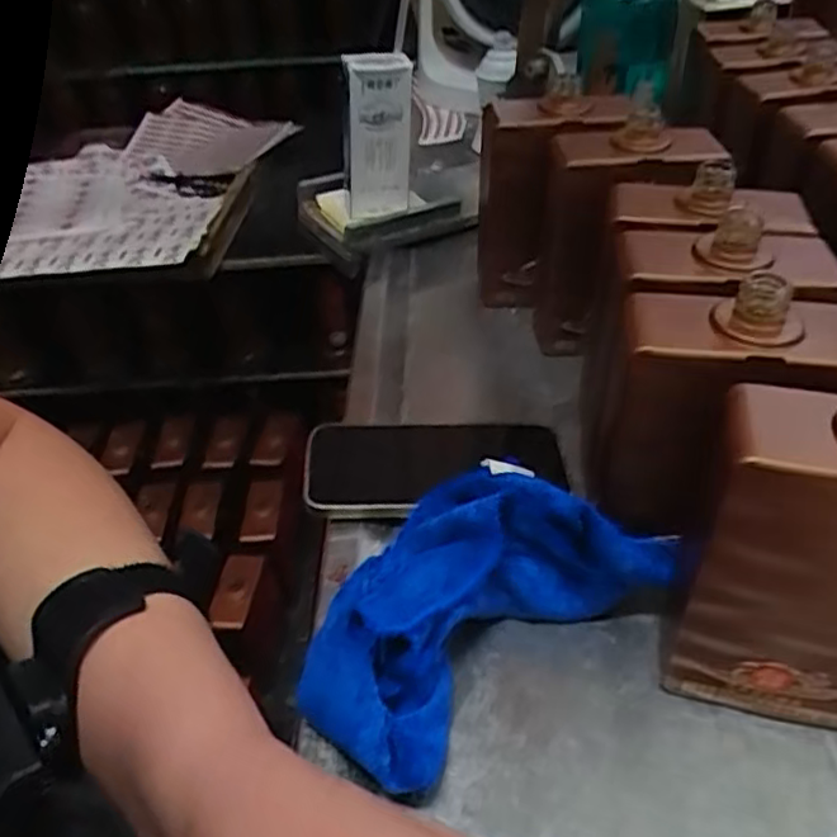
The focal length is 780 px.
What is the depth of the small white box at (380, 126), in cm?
64.5
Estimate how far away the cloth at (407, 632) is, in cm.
37.9
